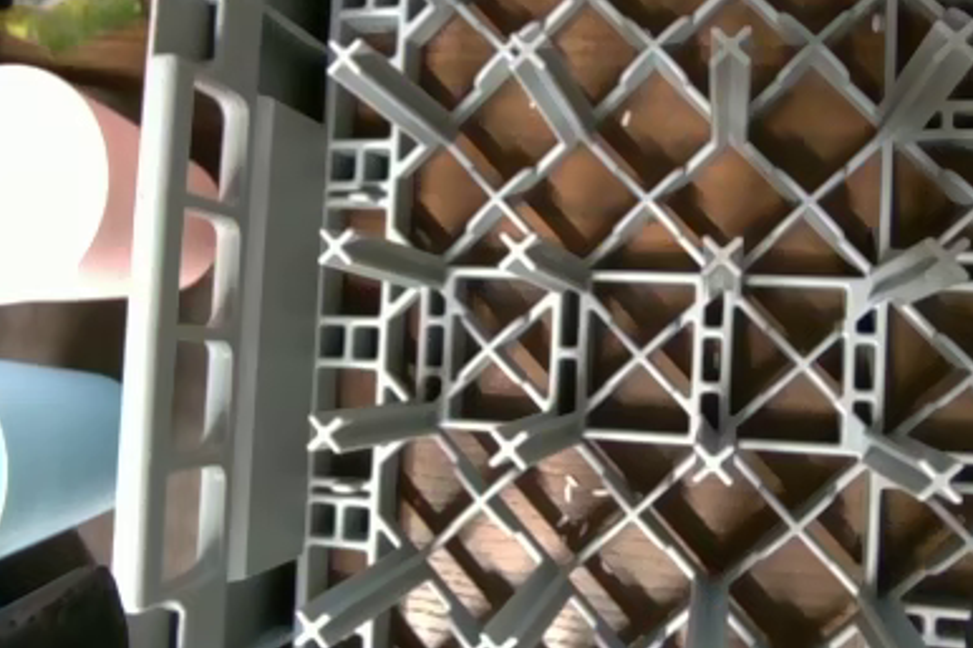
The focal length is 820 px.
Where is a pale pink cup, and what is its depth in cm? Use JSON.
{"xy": [21, 152], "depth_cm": 25.9}
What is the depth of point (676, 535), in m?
0.29
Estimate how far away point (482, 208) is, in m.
0.31
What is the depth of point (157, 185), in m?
0.23
